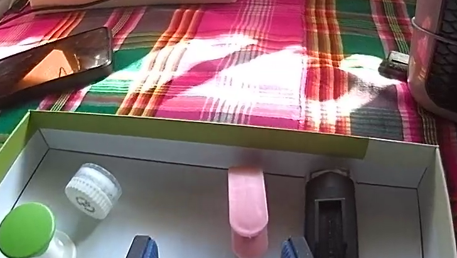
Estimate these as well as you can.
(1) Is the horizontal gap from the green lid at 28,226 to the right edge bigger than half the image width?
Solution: yes
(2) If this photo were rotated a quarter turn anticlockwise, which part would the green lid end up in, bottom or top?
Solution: bottom
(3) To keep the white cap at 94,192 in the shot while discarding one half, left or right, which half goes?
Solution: right
